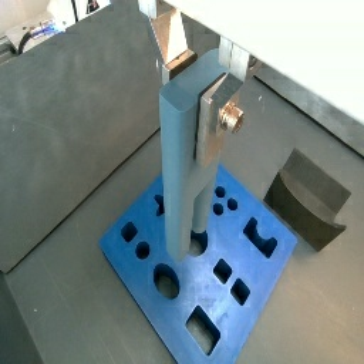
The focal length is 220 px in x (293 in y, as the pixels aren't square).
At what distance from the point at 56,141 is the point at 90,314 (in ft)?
0.75

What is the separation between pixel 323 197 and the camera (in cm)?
43.9

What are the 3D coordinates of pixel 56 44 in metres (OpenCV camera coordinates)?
(-0.206, -0.177, 0.374)

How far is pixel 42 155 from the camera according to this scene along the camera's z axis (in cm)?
38.0

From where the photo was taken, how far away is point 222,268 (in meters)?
0.36

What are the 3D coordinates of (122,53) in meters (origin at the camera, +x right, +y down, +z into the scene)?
(-0.110, -0.196, 0.444)

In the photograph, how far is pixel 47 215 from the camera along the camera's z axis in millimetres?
395

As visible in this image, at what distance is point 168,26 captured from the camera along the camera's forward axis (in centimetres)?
11.8

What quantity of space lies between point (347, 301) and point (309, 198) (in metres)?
0.15

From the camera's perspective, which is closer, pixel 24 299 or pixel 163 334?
pixel 163 334

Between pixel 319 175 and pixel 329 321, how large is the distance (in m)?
0.20

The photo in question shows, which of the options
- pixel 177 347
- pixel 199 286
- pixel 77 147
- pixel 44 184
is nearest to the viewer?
pixel 177 347

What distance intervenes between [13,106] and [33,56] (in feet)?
0.22

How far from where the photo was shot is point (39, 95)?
368mm

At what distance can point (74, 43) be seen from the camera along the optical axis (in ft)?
1.28

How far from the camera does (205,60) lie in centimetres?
13.6

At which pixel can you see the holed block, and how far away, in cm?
[199,268], 33.7 cm

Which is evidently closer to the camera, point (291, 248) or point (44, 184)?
point (291, 248)
